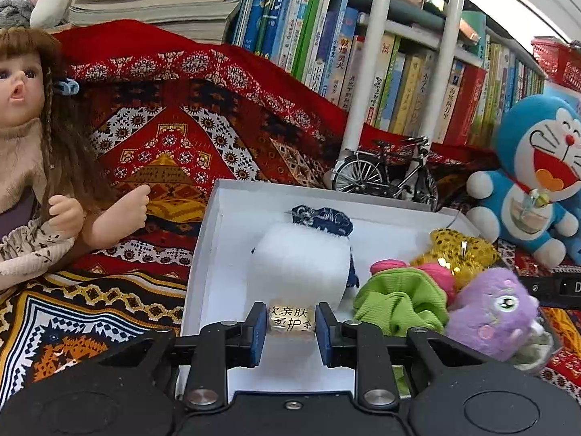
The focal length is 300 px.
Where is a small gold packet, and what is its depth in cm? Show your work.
Position in the image: (291, 322)
Edge pixels: (291, 306), (291, 331)
Size in pixels = 331 - 306 = 25 px
Physical size ≈ 1.2 cm
Distance from the camera = focal length × physical size / size in pixels = 300 × 1.2 / 25 = 14.4 cm
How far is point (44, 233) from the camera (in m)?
0.159
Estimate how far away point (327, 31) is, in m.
0.298
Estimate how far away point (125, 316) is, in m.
0.169
